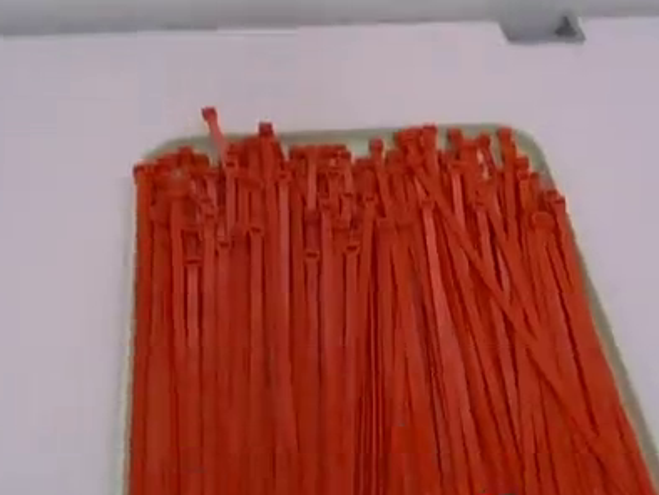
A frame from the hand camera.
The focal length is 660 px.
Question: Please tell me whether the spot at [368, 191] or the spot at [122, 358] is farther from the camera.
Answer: spot at [368, 191]

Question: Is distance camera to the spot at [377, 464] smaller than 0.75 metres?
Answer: yes

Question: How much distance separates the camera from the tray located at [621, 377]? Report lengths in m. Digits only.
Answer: 0.345

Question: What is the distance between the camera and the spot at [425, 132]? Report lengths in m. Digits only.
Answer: 0.433

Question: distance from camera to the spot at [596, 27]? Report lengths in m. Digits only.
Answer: 0.543

